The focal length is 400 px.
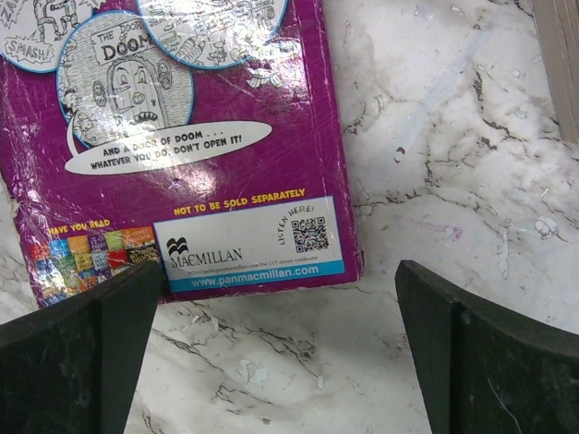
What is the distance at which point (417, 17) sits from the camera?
142 mm

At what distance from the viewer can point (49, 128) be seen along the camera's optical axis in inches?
5.79

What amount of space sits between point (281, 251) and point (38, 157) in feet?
0.320

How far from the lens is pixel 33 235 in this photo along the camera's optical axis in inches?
6.12

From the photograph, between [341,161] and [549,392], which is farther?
[341,161]

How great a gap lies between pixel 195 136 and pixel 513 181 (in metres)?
0.118

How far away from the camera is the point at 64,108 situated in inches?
5.69

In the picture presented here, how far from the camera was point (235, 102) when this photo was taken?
5.36 inches

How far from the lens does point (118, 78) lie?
14.0 centimetres

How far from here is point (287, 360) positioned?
18.2 centimetres

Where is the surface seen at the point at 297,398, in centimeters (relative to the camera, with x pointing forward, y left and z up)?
(18.5, -0.4, -8.5)

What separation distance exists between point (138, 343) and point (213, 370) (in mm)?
74

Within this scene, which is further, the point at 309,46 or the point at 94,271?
the point at 94,271

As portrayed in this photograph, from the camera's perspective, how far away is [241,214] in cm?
14.4

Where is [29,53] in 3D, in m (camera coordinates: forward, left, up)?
(0.142, 0.093, 0.058)

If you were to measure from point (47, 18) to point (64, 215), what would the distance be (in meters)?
0.070

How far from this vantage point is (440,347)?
105 mm

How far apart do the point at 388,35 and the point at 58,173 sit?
13.2 cm

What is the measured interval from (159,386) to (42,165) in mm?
118

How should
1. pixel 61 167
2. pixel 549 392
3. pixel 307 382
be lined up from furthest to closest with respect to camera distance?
1. pixel 307 382
2. pixel 61 167
3. pixel 549 392

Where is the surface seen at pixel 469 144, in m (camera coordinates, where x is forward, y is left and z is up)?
(0.148, -0.067, 0.027)

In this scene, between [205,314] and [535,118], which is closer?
[535,118]

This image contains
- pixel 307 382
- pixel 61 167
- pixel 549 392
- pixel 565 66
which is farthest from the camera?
pixel 307 382
